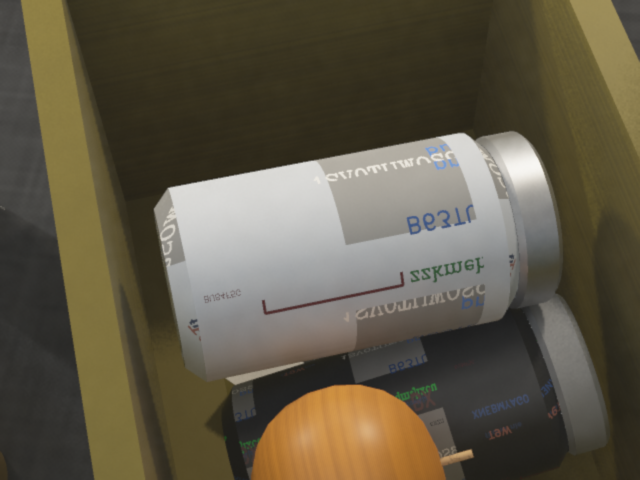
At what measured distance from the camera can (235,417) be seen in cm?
43.1

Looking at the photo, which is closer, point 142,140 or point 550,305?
point 550,305

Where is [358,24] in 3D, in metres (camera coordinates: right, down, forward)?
(0.016, -0.090, 0.518)

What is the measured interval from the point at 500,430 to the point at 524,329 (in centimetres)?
3.6

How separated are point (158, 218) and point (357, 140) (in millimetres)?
210

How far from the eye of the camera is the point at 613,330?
461 mm

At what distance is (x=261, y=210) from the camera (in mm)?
391

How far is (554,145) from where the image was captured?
484mm

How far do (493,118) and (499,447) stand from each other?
192 mm

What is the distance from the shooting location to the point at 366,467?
35.9 cm

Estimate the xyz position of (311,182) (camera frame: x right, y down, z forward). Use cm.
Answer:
(-0.3, -1.9, 39.9)

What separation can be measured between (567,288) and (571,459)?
0.245 feet

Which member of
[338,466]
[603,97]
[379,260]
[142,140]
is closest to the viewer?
[338,466]

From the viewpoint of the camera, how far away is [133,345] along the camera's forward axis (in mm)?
423

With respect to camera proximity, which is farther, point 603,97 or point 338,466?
point 603,97

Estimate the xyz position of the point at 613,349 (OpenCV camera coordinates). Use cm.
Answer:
(11.0, 4.1, 46.5)

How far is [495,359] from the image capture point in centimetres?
42.2

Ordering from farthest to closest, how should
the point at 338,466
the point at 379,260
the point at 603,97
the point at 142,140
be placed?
1. the point at 142,140
2. the point at 603,97
3. the point at 379,260
4. the point at 338,466

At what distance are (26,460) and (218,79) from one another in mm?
182

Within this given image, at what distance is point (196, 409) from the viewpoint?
53.7 centimetres

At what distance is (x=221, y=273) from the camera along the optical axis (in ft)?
1.257

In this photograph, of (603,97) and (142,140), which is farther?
(142,140)

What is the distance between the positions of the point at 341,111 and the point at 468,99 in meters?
0.063
